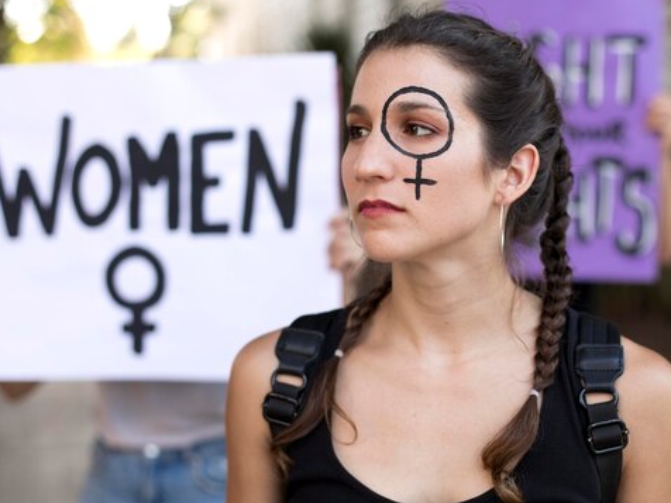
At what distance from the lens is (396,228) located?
1891mm

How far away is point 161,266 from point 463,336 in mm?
1090

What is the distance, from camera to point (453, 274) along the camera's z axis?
6.46 feet

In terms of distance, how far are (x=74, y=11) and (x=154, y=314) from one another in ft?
94.9

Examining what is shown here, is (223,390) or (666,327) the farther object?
(666,327)

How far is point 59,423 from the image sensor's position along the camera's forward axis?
26.1ft

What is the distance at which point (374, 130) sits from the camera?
1927mm

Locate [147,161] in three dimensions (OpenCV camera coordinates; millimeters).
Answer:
(-452, -217, 2923)

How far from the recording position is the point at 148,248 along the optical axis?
2.89 meters

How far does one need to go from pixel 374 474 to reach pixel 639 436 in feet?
1.35

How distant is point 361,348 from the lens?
204 cm

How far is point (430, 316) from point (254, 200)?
0.98 m

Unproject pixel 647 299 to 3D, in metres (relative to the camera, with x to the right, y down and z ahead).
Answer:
(2.29, 0.35, 8.86)

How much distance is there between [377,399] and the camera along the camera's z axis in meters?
1.97

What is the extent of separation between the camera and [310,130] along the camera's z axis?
2852mm

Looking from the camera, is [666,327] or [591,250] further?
[666,327]

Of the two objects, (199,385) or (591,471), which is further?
(199,385)

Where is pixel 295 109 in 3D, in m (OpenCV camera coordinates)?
(-0.09, -0.34, 2.86)

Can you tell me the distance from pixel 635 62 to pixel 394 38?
270 centimetres

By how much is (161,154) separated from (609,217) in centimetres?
194

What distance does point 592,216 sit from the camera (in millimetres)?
4318

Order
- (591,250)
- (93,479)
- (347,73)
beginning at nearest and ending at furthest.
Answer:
1. (93,479)
2. (591,250)
3. (347,73)

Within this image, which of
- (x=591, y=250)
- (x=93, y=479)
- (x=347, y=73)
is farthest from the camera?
(x=347, y=73)
